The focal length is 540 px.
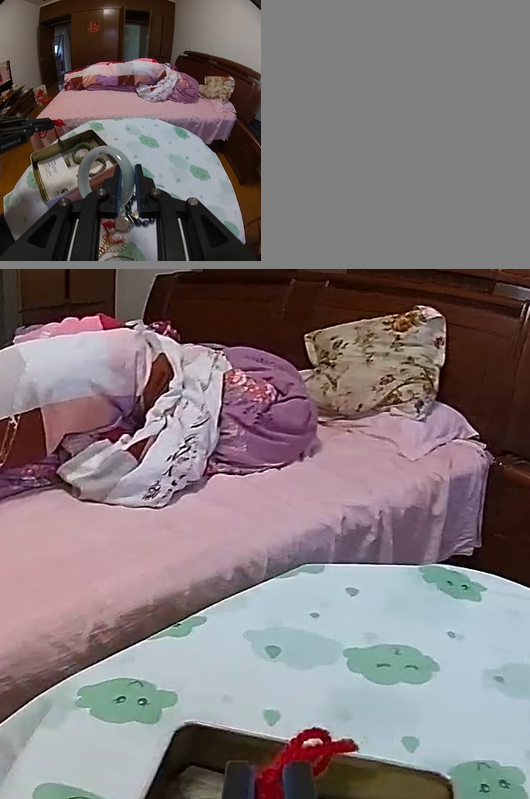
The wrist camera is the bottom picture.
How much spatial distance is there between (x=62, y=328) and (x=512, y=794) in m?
1.114

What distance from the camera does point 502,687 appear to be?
36.5 cm

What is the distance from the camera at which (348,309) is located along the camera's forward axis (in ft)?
5.937

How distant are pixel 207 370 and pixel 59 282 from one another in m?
2.305

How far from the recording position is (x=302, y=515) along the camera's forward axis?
1.008 metres

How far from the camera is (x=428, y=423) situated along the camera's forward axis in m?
1.472

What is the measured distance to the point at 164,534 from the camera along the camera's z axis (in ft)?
2.948

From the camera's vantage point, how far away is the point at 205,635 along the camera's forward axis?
39.9cm

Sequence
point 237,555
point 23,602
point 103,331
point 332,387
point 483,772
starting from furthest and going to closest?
point 332,387
point 103,331
point 237,555
point 23,602
point 483,772

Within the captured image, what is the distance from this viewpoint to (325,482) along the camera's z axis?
1.166m

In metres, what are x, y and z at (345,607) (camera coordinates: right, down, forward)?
(0.066, 0.060, 0.439)

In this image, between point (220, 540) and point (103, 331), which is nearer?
point (220, 540)

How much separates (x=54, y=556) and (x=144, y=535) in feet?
0.509

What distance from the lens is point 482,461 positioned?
4.655 ft

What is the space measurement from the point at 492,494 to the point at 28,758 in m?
1.436

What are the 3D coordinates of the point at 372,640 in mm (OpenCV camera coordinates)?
(83, 81, 404)

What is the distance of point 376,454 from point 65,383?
0.771m

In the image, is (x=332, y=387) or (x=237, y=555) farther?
(x=332, y=387)

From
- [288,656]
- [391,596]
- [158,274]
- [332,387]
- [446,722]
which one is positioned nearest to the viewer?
[446,722]

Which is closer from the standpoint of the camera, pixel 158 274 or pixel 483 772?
pixel 483 772

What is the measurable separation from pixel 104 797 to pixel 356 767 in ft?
0.453

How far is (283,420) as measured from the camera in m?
1.211

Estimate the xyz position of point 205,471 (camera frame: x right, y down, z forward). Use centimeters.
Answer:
(-12.5, -13.4, 113.1)
